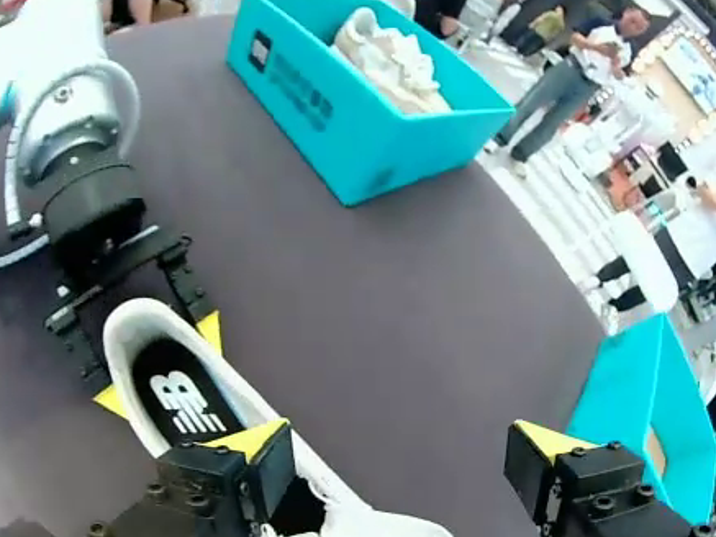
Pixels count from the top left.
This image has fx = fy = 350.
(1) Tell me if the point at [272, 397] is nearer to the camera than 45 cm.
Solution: Yes.
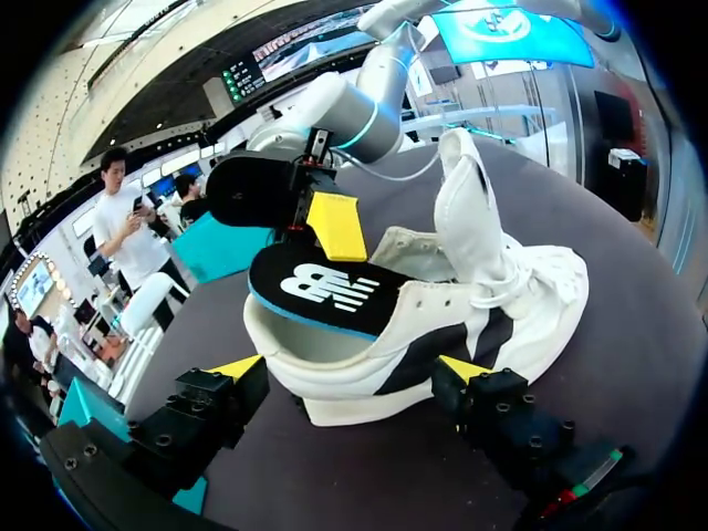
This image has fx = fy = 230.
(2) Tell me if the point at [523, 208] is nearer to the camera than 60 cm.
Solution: Yes.
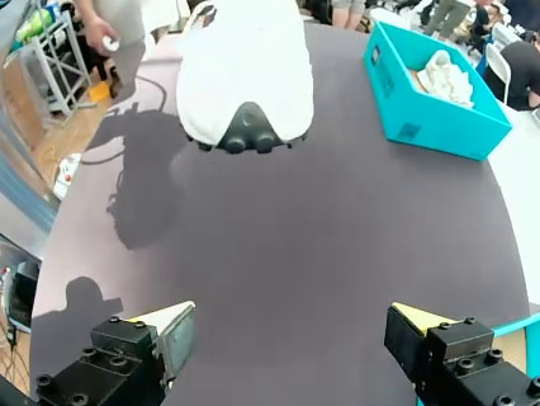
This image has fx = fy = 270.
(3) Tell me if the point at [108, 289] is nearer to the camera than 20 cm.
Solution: No.
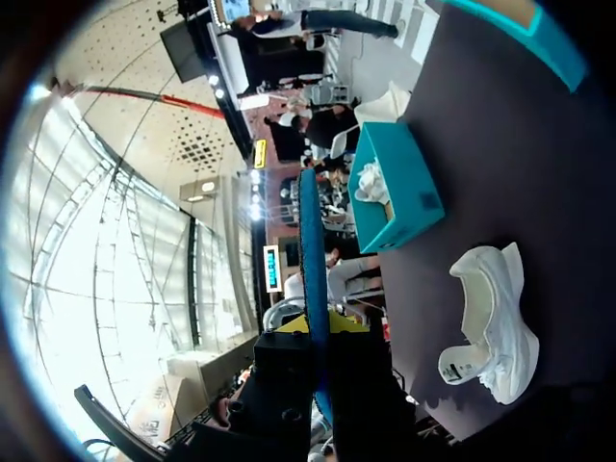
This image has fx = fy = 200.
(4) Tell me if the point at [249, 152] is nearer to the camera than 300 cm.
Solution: No.
